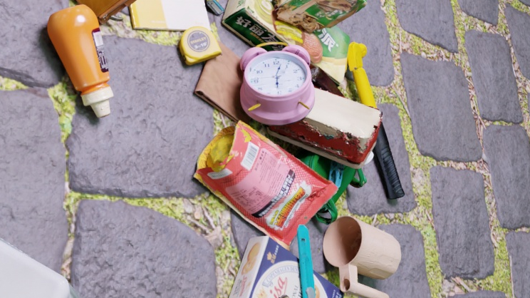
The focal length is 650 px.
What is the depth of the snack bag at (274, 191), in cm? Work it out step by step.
Edge pixels: (206, 145), (312, 217)
Real size ~ 19.2 cm
Size in the image = sqrt((312 - 206)**2 + (217 - 145)**2) = 128 px
Distance = focal length * real size / size in the image = 650 * 19.2 / 128 = 97.5 cm
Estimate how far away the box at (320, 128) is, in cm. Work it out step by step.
Edge pixels: (268, 126), (364, 161)
Real size ~ 16.1 cm
Size in the image = sqrt((364 - 268)**2 + (161 - 126)**2) = 102 px
Distance = focal length * real size / size in the image = 650 * 16.1 / 102 = 102.6 cm
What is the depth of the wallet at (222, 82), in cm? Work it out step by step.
Edge pixels: (196, 83), (250, 120)
Real size ~ 10.4 cm
Size in the image = sqrt((250 - 196)**2 + (120 - 83)**2) = 65 px
Distance = focal length * real size / size in the image = 650 * 10.4 / 65 = 104.0 cm
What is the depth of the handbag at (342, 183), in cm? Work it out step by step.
Edge pixels: (325, 157), (325, 223)
Real size ~ 11.0 cm
Size in the image = 223 - 157 = 66 px
Distance = focal length * real size / size in the image = 650 * 11.0 / 66 = 108.3 cm
